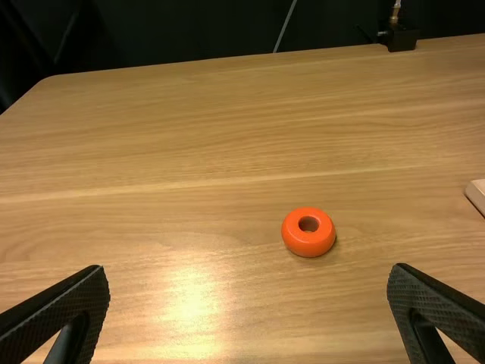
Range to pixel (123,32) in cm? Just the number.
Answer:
59.6
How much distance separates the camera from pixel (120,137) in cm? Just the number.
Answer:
39.7
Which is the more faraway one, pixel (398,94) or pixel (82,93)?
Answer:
pixel (82,93)
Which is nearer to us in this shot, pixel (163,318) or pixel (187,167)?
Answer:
pixel (163,318)
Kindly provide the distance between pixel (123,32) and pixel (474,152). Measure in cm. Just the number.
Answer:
62.8
